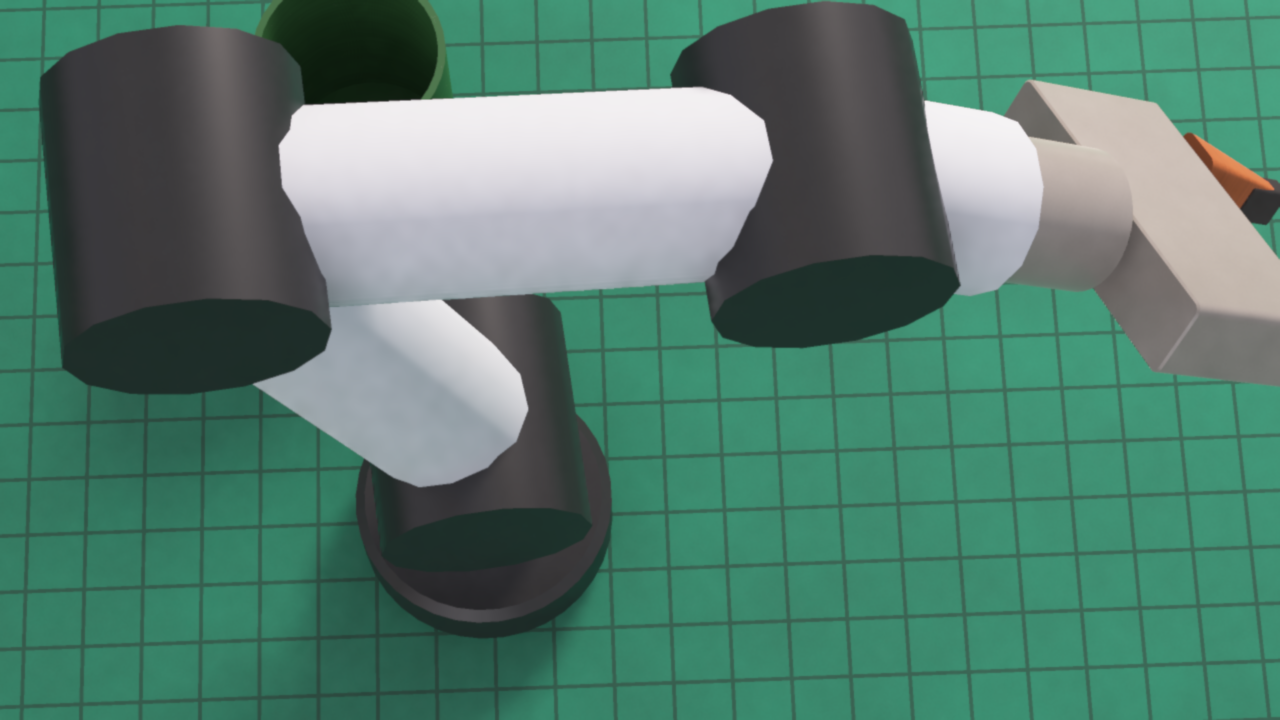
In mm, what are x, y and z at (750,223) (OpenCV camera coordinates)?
(34, -42, 902)

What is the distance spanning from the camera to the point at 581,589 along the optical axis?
1.20 m

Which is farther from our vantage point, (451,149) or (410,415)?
(410,415)

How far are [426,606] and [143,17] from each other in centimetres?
30.8

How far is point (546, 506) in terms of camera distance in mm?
1072

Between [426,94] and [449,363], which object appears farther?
[426,94]

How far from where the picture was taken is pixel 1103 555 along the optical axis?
122.1 centimetres

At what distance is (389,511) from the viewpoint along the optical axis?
108.4cm

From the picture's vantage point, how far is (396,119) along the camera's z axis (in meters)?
0.88

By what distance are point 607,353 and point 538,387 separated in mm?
161

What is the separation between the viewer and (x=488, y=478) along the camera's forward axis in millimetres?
1068

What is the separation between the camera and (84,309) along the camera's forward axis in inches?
33.05

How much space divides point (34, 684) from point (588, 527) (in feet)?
0.84

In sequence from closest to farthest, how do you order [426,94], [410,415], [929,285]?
[929,285] → [410,415] → [426,94]

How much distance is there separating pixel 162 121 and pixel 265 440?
0.40 meters

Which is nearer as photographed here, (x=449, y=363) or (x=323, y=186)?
(x=323, y=186)

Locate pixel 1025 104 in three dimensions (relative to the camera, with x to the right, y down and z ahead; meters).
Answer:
(0.136, -0.090, 1.038)

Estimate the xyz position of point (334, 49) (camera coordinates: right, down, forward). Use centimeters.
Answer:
(-12.9, -13.1, 124.9)

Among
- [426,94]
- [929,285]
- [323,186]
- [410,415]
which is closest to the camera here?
[323,186]

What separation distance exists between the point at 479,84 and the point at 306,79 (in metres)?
0.08

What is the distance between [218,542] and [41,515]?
0.07 meters

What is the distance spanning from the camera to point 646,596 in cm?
121.5

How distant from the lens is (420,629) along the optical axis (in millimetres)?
1210
